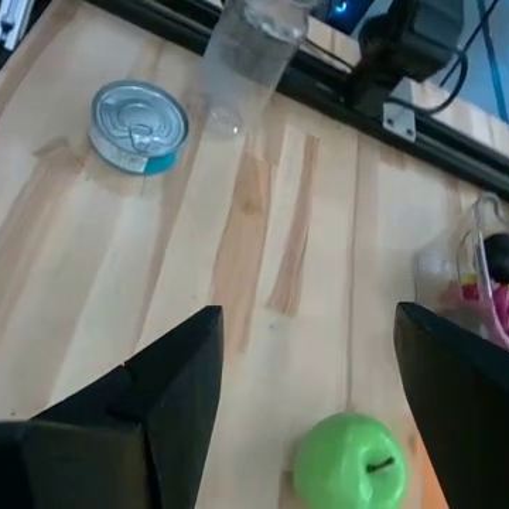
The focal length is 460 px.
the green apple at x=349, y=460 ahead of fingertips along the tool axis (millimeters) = 145
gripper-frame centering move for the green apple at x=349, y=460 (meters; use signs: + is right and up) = +0.039, -0.186
